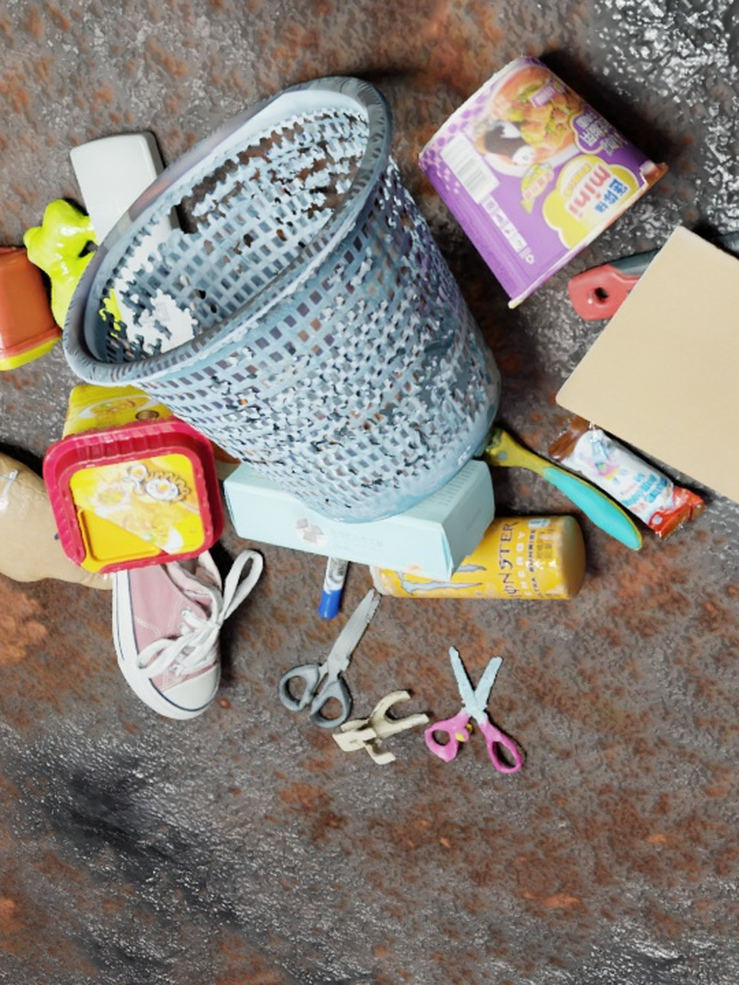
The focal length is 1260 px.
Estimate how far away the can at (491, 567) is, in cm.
88.9
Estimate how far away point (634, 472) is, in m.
0.807
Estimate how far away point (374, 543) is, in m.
0.835
